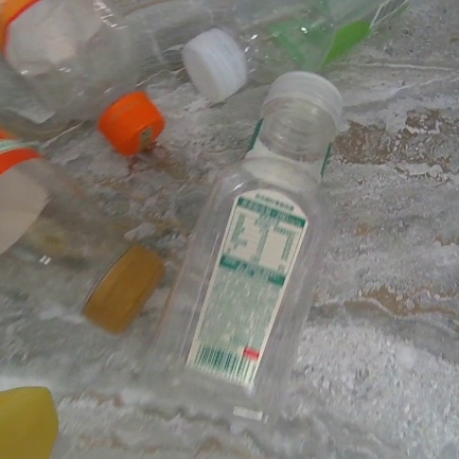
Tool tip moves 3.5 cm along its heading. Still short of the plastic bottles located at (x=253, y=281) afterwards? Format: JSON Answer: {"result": true}
